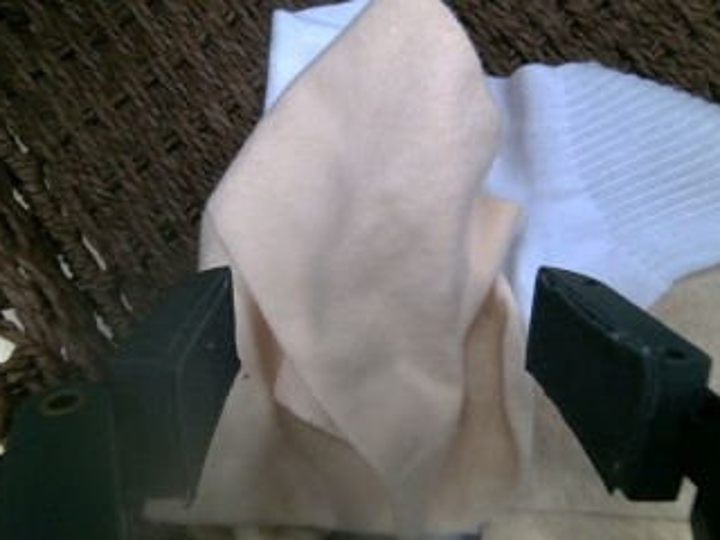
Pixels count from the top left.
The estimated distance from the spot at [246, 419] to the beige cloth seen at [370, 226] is 2 inches.
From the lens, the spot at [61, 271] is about 6 inches away.
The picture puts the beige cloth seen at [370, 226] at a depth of 5 inches.
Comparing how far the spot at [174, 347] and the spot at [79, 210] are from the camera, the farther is the spot at [79, 210].
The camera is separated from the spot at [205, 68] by 7 inches.
